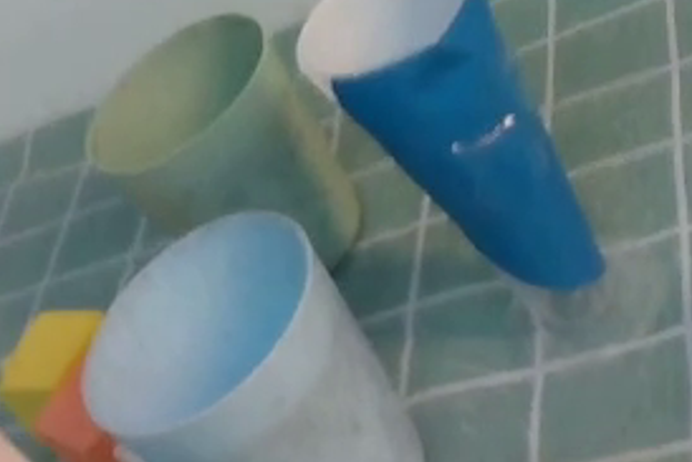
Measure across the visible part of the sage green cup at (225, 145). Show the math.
Real size ≈ 10.8 cm
Opposite edges: (141, 61), (340, 259)
Size in the image = √((340 − 141)² + (259 − 61)²) = 281 px
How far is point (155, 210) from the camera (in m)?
0.544
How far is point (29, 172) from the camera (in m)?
0.770
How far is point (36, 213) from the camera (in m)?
0.735
